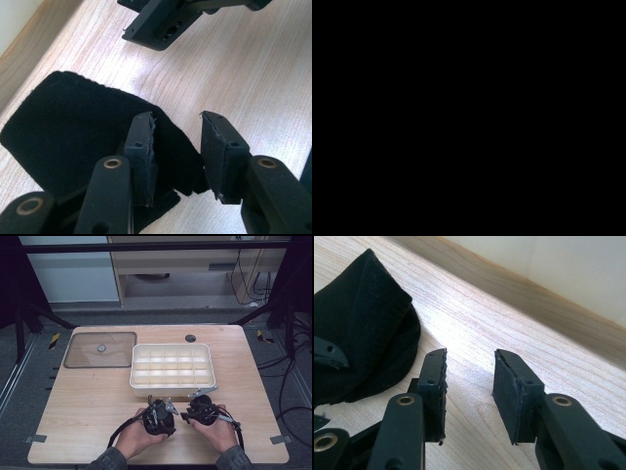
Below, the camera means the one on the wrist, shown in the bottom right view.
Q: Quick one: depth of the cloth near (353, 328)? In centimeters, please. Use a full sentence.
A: From where the picture was taken, the cloth near (353, 328) is about 10.9cm away.
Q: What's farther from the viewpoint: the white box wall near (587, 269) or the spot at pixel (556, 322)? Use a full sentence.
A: Comparing how far the white box wall near (587, 269) and the spot at pixel (556, 322) are from the camera, the farther is the spot at pixel (556, 322).
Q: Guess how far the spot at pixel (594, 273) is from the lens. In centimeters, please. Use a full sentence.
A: The spot at pixel (594, 273) lies at roughly 10.9cm from the camera.
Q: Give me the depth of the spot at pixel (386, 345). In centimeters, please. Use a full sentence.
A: Along the camera's viewing axis, the spot at pixel (386, 345) is 12.3cm out.
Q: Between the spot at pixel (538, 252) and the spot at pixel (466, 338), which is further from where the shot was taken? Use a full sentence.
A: In this photo, of the spot at pixel (466, 338) and the spot at pixel (538, 252), the more distant one is the spot at pixel (466, 338).
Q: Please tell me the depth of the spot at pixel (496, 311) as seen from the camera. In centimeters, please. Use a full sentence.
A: The distance between the lens and the spot at pixel (496, 311) is 14.8cm.
